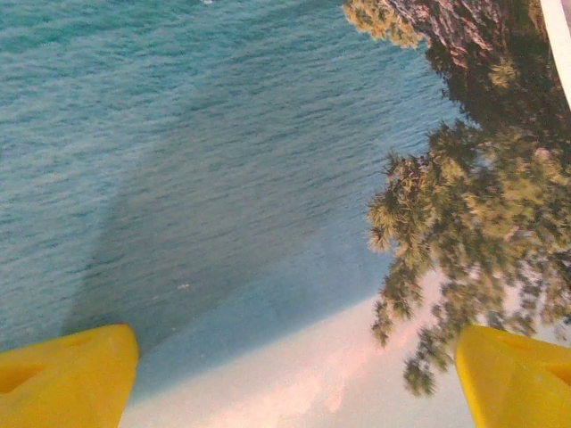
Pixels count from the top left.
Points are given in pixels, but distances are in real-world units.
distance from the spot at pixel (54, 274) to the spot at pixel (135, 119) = 0.045 m
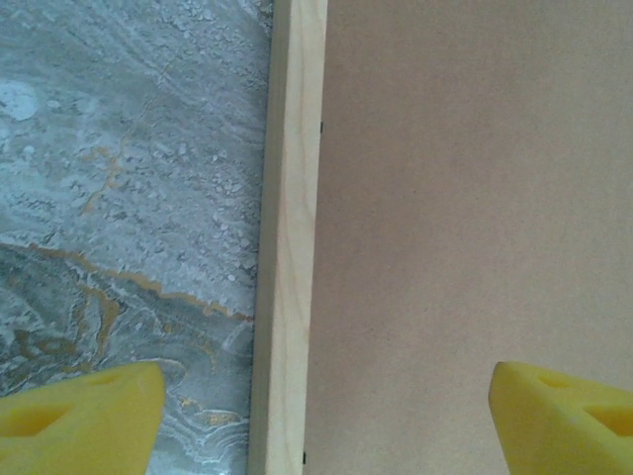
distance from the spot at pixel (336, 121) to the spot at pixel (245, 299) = 0.075 m
